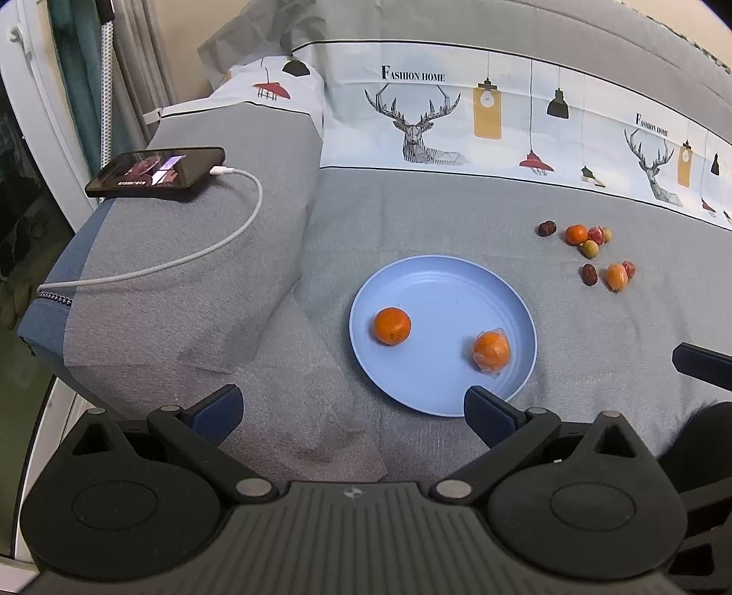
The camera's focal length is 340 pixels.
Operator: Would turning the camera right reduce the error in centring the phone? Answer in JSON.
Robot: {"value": "no"}
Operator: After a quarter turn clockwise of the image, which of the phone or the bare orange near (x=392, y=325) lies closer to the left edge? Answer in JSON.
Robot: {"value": "the bare orange"}
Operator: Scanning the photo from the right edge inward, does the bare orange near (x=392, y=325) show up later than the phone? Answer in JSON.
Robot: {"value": "no"}
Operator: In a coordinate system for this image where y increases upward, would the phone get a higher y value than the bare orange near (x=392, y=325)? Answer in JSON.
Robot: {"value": "yes"}
